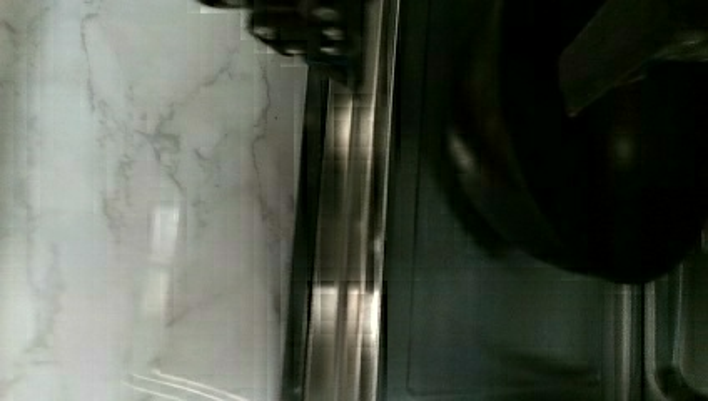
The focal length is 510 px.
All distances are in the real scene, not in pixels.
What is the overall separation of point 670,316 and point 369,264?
22.9 cm

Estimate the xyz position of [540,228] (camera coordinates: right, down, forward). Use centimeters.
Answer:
(7.4, 1.4, 21.5)

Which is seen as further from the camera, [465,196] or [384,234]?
[465,196]

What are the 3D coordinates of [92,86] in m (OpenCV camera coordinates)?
(-0.113, -0.046, 0.218)

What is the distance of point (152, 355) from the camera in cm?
22.1

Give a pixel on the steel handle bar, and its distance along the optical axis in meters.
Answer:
(351,208), 0.225 meters

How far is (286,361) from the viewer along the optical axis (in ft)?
0.71

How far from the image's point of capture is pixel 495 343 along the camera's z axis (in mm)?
278

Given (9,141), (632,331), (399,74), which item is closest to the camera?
(9,141)

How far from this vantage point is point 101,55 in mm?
220

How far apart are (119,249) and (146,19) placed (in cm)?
10.2

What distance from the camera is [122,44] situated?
0.738 ft

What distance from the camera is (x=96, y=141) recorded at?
217mm

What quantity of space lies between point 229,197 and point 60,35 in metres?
0.10

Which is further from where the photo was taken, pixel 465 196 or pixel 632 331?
pixel 632 331

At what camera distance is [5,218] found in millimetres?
199

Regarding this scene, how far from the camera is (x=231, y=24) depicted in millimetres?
250

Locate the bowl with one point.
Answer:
(568,192)

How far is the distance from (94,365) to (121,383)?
0.01m
